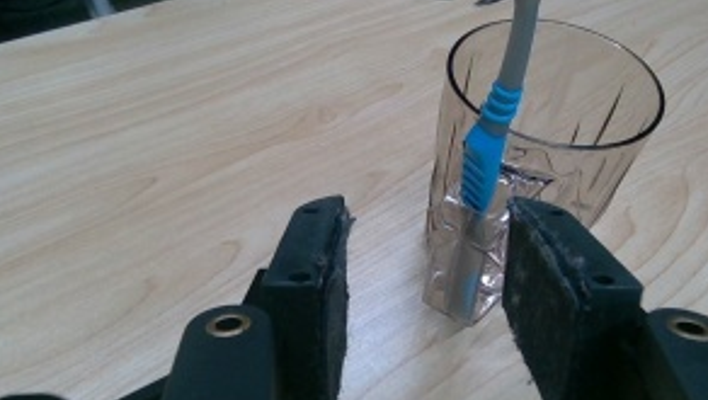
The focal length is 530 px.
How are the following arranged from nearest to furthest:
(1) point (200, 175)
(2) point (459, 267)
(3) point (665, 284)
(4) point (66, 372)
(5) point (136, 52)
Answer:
(2) point (459, 267)
(4) point (66, 372)
(3) point (665, 284)
(1) point (200, 175)
(5) point (136, 52)

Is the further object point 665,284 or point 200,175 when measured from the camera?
point 200,175

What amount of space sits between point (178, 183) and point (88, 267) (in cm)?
6.2

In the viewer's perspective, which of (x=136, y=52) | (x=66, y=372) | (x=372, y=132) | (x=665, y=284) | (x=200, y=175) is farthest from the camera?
(x=136, y=52)

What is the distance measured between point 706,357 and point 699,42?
0.425m

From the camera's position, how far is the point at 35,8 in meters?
1.557

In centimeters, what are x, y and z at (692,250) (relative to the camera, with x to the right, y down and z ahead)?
(17.3, 2.6, 26.0)

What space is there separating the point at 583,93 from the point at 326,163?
13.8 cm

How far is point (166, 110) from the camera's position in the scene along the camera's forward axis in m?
0.322

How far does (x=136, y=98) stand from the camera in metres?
0.327

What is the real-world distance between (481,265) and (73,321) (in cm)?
17.4

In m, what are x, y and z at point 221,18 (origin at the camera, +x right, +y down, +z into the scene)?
(-0.097, -0.133, 0.391)

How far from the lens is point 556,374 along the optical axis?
0.078 metres

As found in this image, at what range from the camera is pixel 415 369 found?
0.712ft

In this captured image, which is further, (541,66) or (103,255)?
(103,255)

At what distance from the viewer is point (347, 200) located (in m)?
0.278

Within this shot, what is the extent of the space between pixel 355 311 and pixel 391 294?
19 mm

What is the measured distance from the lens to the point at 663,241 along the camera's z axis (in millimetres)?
265

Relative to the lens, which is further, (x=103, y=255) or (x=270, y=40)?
(x=270, y=40)

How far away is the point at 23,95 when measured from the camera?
0.326m

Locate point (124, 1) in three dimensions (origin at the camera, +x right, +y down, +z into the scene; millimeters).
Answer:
(-680, -591, 1591)

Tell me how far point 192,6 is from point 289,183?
0.198 metres

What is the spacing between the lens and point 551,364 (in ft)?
0.263
